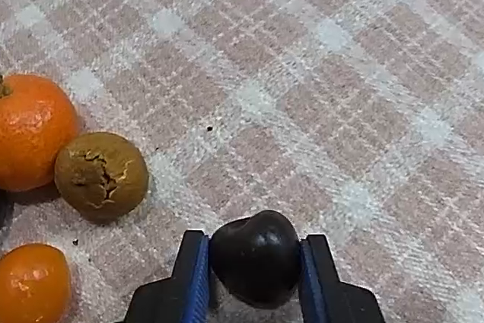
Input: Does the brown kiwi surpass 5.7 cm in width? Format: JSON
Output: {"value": false}
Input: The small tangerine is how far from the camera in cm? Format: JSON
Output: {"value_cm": 11.0}
